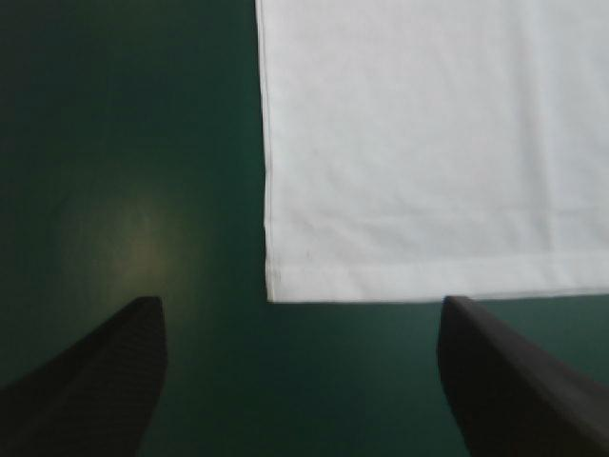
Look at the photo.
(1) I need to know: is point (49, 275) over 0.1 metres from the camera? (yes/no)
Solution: Yes
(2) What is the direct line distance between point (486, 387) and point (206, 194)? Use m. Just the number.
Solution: 0.222
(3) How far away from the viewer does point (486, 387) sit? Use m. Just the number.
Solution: 0.094
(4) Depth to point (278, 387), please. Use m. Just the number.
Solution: 0.278
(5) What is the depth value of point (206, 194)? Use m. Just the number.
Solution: 0.290
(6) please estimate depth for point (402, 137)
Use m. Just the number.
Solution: 0.284
